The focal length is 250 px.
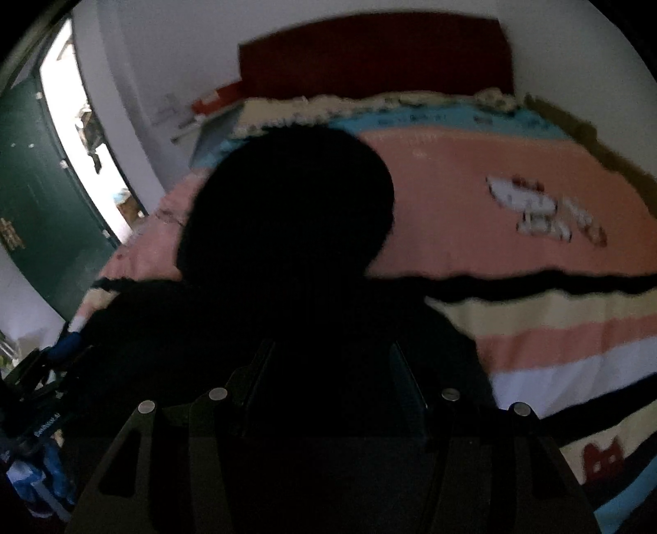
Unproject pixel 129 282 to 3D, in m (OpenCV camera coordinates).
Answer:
(-0.407, 0.005, 0.385)

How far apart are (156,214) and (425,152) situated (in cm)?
78.5

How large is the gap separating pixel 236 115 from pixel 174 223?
1044 millimetres

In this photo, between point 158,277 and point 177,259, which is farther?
point 158,277

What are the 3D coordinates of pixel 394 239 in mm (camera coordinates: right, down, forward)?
(86, -57, 347)

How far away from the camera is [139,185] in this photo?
100.1 cm

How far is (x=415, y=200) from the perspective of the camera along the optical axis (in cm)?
40.2

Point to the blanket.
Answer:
(554, 328)

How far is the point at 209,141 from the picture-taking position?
1123mm

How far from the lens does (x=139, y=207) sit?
3.676 ft

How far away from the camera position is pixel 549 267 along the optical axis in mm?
247

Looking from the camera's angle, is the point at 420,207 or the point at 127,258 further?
the point at 127,258

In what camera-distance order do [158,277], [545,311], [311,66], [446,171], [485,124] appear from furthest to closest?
[311,66], [485,124], [446,171], [158,277], [545,311]

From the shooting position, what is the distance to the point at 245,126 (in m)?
1.065

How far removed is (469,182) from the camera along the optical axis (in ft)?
1.364

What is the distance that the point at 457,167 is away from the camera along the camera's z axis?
0.461 m

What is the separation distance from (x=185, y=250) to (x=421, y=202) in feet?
1.215

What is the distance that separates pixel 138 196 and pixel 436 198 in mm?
1486
